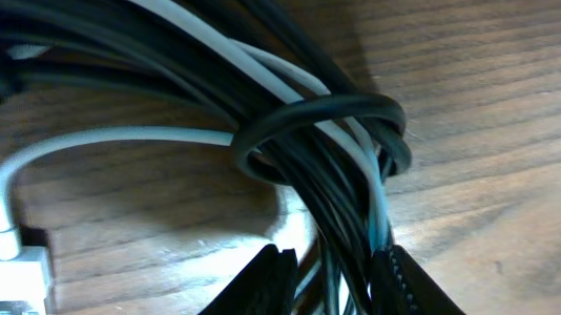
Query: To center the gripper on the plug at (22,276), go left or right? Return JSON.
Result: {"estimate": "left"}
